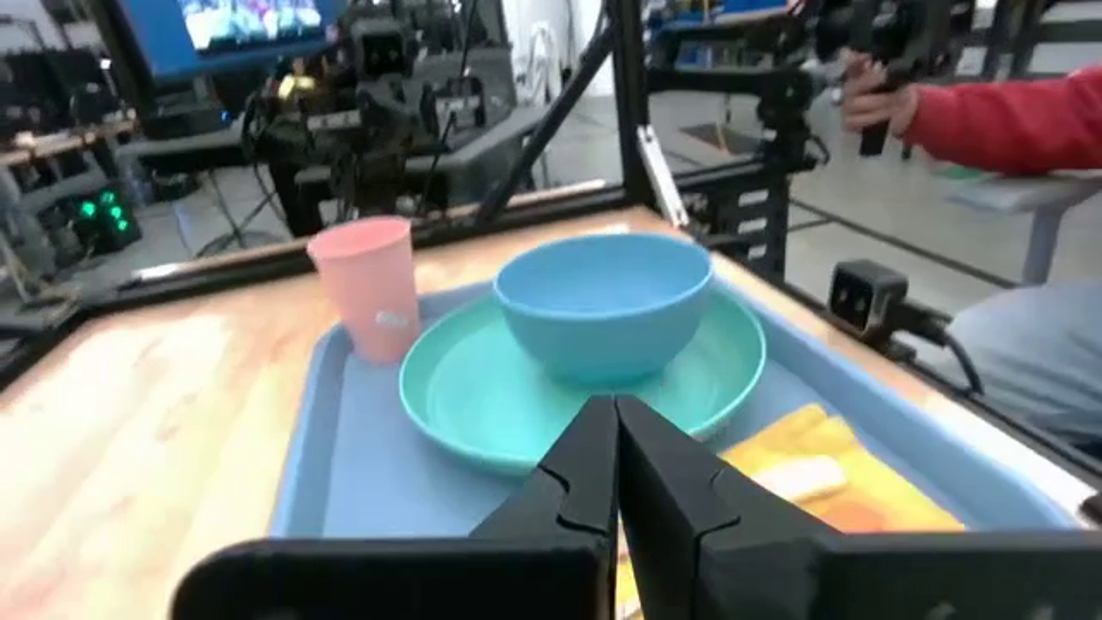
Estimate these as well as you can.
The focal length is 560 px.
How wide should I open the fingers to get around the matte pink cup? Roughly is fine.
Answer:
67 mm
Which sits in front relative to the camera, the red sleeve or the matte pink cup?
Answer:
The matte pink cup
What's the overall length of the matte pink cup? Roughly is fine.
Answer:
121 mm
